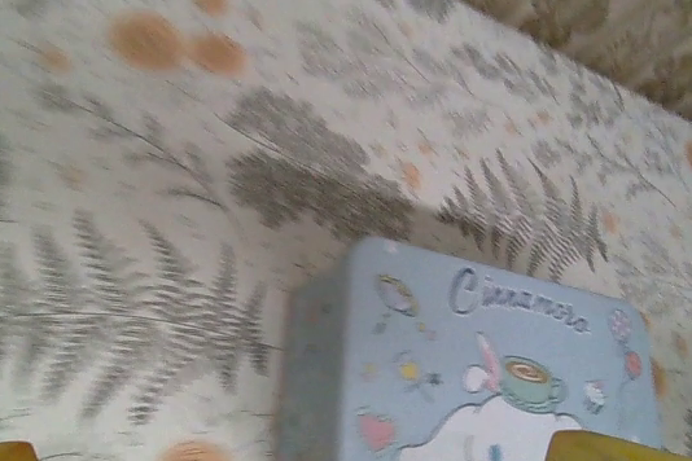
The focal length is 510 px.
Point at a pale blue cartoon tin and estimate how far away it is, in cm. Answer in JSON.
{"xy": [437, 368], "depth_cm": 20.6}
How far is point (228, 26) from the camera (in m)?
0.309
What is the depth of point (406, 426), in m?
0.194
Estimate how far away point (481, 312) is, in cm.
22.1
